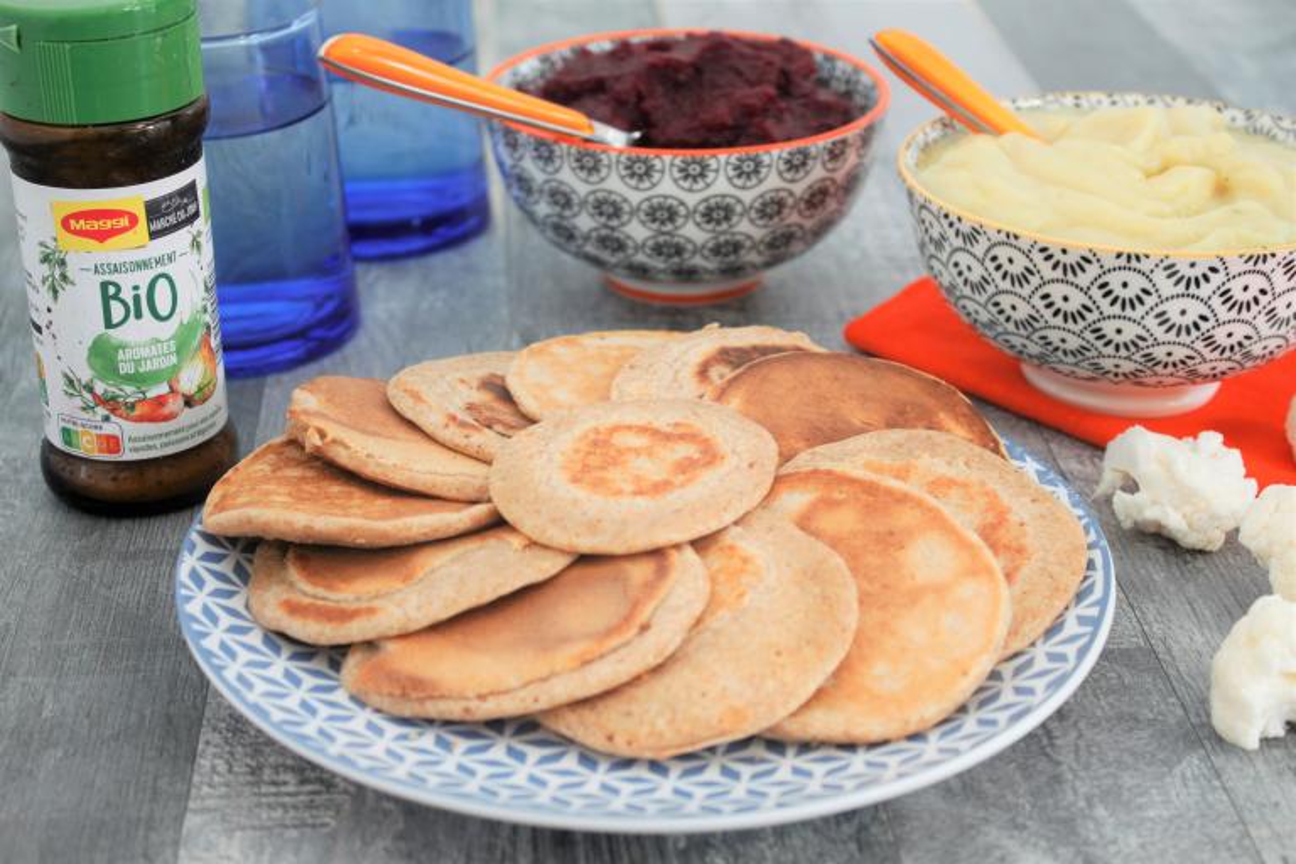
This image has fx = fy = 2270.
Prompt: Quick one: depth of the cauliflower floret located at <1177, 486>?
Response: Close to 72.0 cm.

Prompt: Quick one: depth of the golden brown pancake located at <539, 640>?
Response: Close to 61.0 cm.

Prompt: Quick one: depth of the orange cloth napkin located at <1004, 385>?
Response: Close to 81.4 cm.

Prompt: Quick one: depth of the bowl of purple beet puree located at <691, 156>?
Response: Close to 81.0 cm.

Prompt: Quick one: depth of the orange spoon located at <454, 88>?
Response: Close to 80.6 cm.

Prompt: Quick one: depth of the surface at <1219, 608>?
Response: Close to 70.5 cm.

